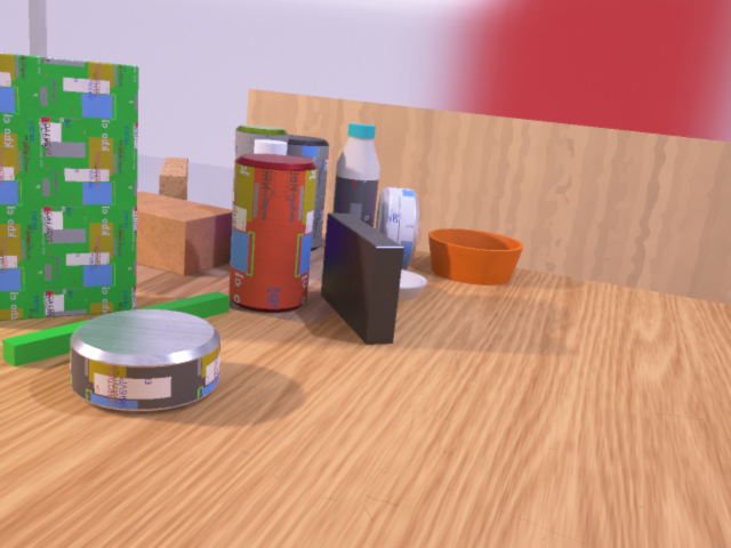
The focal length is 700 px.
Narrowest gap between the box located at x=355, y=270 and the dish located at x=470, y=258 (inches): 5.2 in
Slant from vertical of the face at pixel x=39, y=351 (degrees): 0°
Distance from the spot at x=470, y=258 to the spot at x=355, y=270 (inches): 7.8 in
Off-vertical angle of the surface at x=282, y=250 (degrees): 0°
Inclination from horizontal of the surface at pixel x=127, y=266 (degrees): 90°
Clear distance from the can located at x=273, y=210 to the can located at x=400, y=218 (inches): 4.6 in
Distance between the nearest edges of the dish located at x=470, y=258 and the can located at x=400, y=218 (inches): 0.7 in
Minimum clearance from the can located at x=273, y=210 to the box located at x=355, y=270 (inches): 0.7 in
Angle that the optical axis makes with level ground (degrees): 15°
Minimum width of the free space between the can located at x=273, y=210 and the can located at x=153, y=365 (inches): 4.4 in
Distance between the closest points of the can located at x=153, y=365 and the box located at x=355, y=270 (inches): 4.9 in
